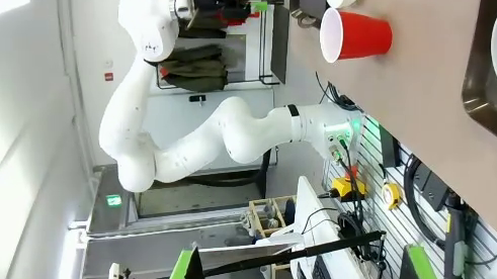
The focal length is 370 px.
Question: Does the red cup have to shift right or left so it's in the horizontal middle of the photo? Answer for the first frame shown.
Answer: Left.

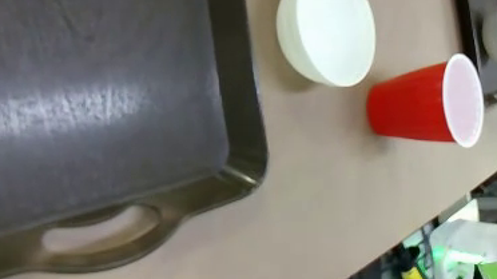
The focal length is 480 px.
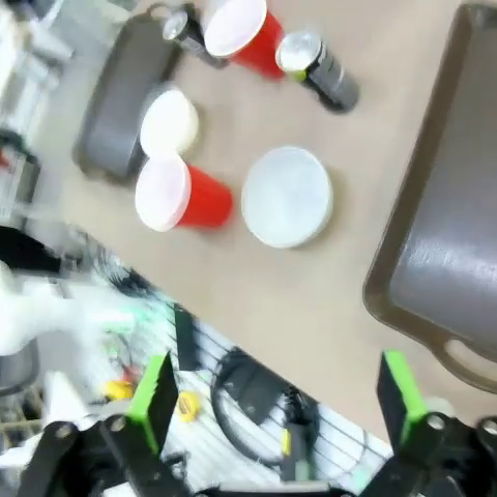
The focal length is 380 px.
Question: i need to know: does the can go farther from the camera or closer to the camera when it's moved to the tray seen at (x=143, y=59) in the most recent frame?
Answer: Farther.

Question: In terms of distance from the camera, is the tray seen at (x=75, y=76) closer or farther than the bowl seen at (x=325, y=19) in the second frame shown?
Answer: Closer.

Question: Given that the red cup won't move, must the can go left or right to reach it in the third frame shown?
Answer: Left.

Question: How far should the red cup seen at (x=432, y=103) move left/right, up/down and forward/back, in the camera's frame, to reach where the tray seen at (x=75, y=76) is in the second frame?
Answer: Left: 27.1 cm, up: 1.7 cm, back: 16.9 cm.

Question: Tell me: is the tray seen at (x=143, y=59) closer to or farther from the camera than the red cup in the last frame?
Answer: Farther.

